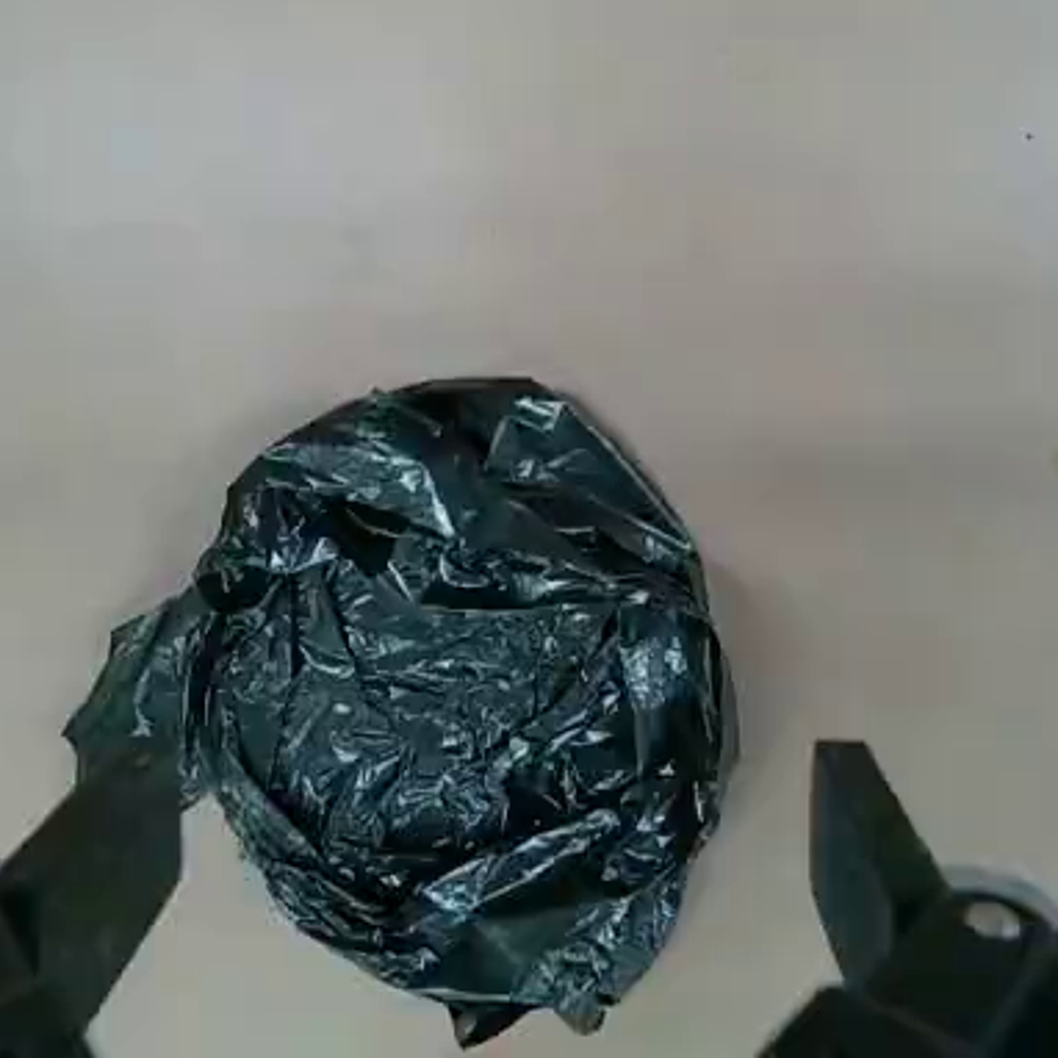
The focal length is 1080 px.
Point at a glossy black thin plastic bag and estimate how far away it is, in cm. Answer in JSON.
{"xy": [433, 668], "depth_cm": 63.4}
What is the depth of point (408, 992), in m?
0.70
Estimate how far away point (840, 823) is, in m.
0.12
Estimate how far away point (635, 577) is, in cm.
58.2
